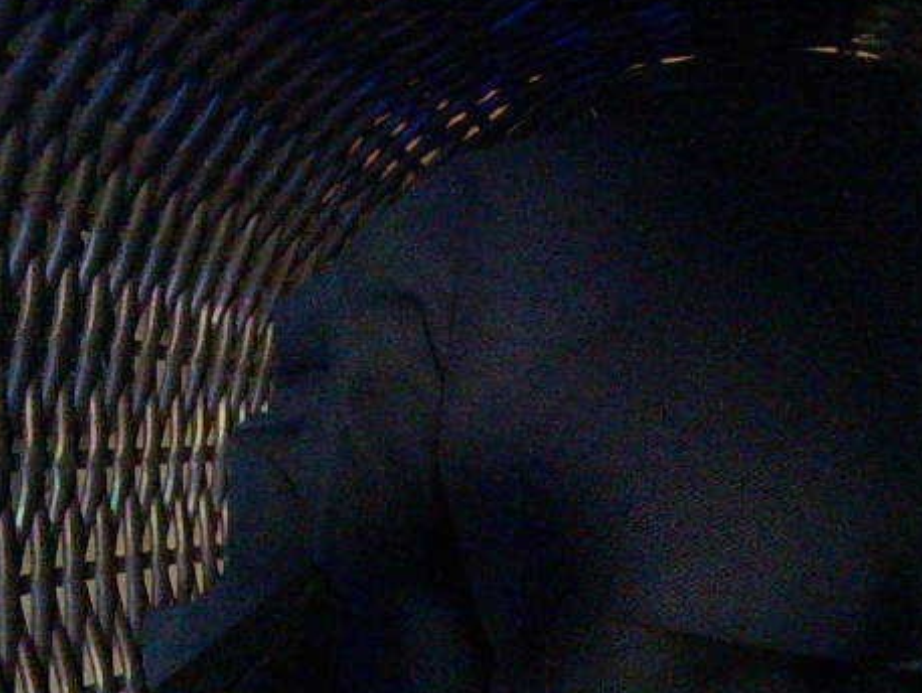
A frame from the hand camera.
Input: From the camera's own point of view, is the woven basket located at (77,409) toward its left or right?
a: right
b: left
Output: b
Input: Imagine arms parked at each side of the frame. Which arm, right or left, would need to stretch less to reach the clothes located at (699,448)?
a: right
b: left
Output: a
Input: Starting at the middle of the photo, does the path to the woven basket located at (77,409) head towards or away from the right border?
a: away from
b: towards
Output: a
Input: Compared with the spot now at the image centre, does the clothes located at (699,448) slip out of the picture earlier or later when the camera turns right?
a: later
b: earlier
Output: a
